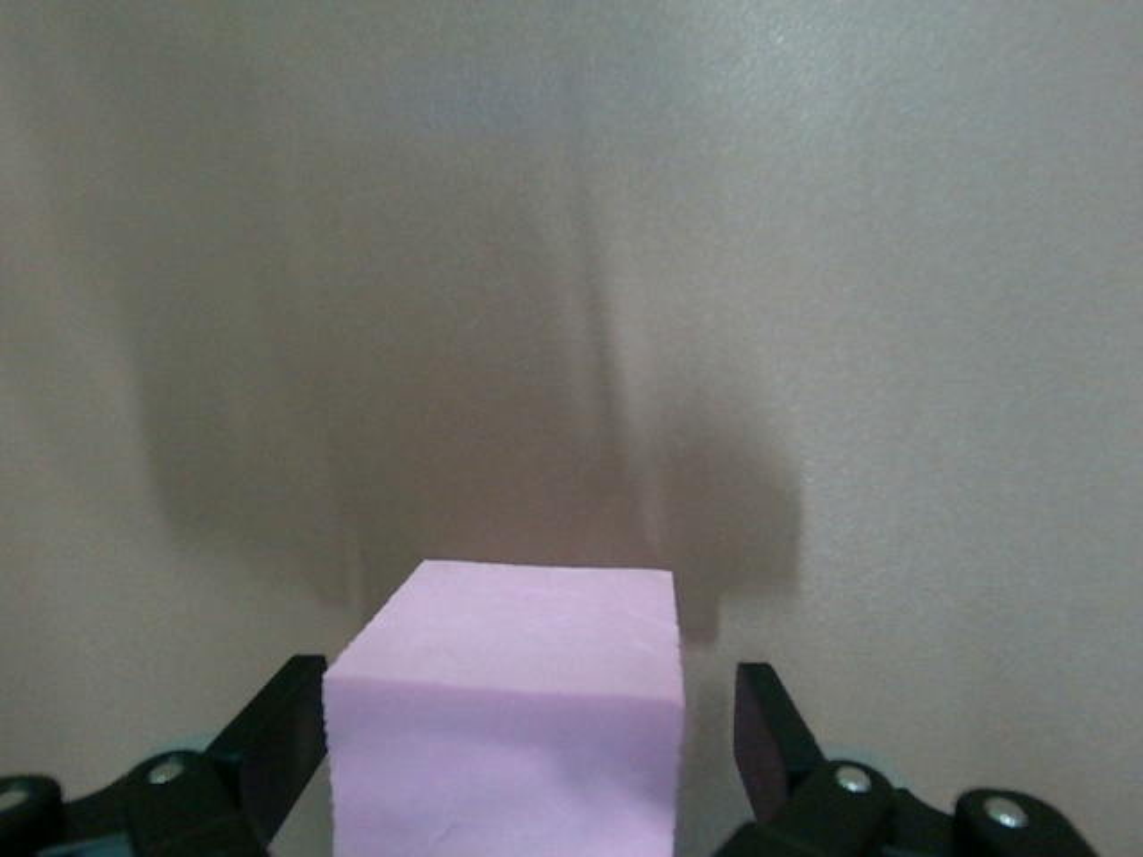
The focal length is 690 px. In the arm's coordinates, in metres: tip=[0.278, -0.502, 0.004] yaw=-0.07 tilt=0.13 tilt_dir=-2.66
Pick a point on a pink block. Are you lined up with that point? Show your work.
Pink block: at (506, 704)
Going straight down, the gripper lands at: (533, 697)
Gap right in the picture ~ 0.004 m
Gap up in the picture ~ 0.025 m
Picture right, in the arm's axes = (cos(yaw), sin(yaw)) = (cos(-0.07), sin(-0.07)) = (0.998, -0.070)
Picture up, in the arm's axes = (-sin(yaw), cos(yaw)) = (0.070, 0.998)
Move = gap right * picture right + gap up * picture up = 0.004 * (0.998, -0.070) + 0.025 * (0.070, 0.998) = (0.006, 0.025) m
Goal = tip + move = (0.278, -0.502) + (0.006, 0.025) = (0.284, -0.477) m
Length of the move = sqrt(0.006**2 + 0.025**2) = 0.026 m
Lined up (within 0.02 m)? 0.026 >= 0.02, so no
